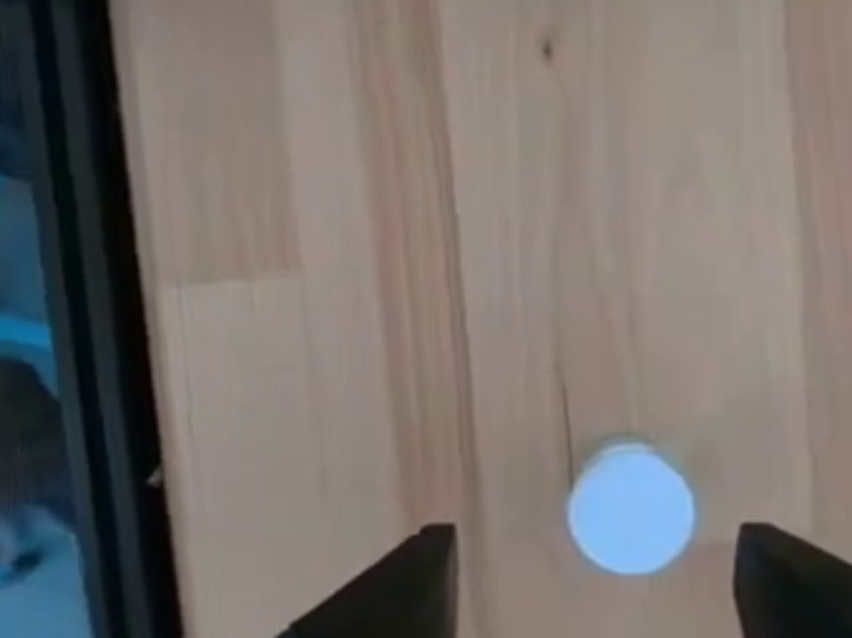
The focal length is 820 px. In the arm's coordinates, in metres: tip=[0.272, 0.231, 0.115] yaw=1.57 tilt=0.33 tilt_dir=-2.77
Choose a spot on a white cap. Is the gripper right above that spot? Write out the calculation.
White cap: pixel (632, 503)
Where the gripper would land: (629, 494)
Error right in the picture ≈ 0.000 m
Error up in the picture ≈ -0.002 m
Picture right, in the arm's axes = (cos(yaw), sin(yaw)) = (cos(1.57), sin(1.57)) = (0.001, 1.000)
Picture up, in the arm's axes = (-sin(yaw), cos(yaw)) = (-1.000, 0.001)
Move = error right × picture right + error up × picture up = 0.000 × (0.001, 1.000) + (-0.002) × (-1.000, 0.001) = (0.002, 0.000) m
New position = tip + move = (0.272, 0.231) + (0.002, 0.000) = (0.274, 0.231) m
Length of the move = √(0.002² + 0.000²) = 0.002 m
Lined up (within 0.02 m)? 0.002 < 0.02, so yes
